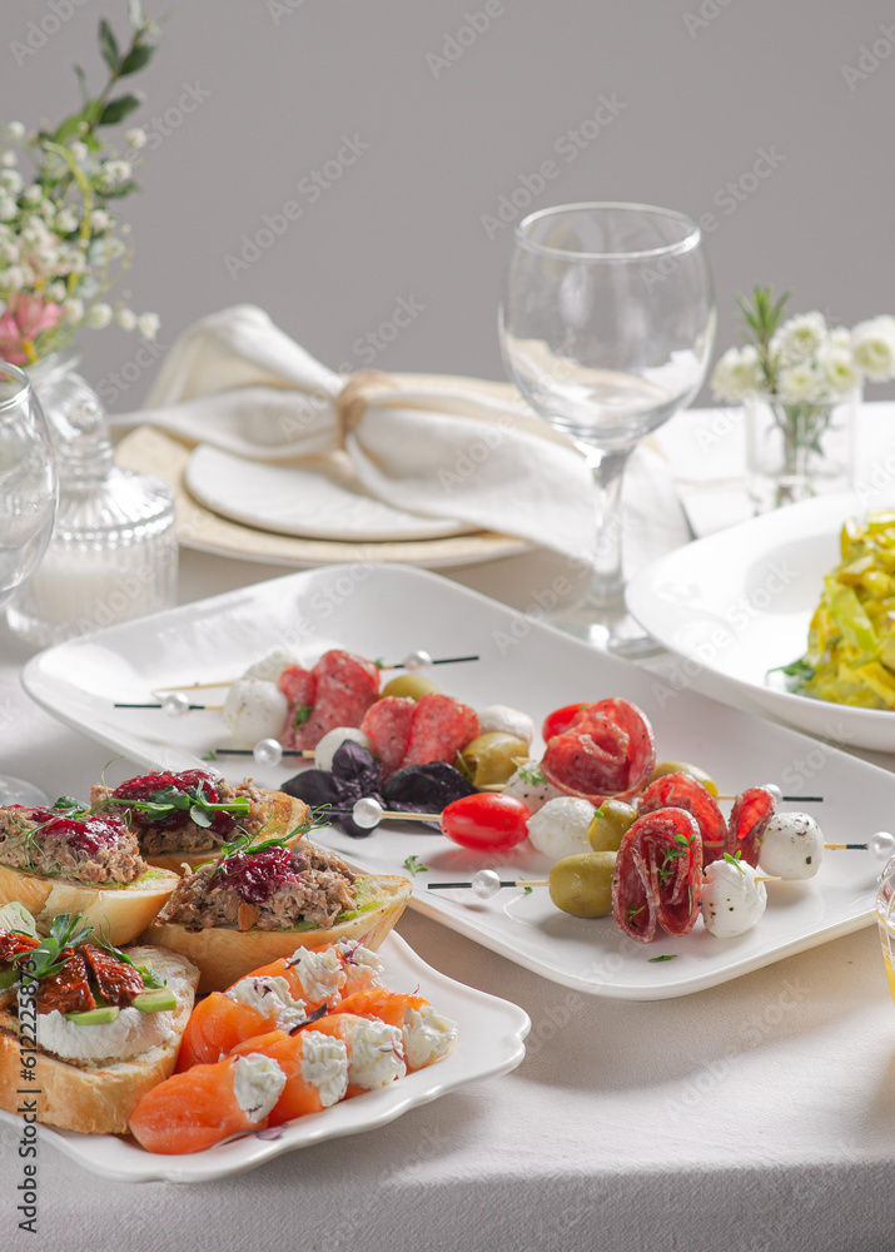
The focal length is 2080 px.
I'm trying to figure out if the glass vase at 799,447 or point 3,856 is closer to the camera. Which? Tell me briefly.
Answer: Closer: point 3,856
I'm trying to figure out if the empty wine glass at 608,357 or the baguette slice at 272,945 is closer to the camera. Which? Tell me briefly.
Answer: Closer: the baguette slice
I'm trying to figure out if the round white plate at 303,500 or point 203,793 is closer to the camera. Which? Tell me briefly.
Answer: Closer: point 203,793
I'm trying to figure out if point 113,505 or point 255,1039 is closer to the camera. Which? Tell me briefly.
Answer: Closer: point 255,1039
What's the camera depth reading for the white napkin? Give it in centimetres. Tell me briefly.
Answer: About 93.3 cm from the camera.
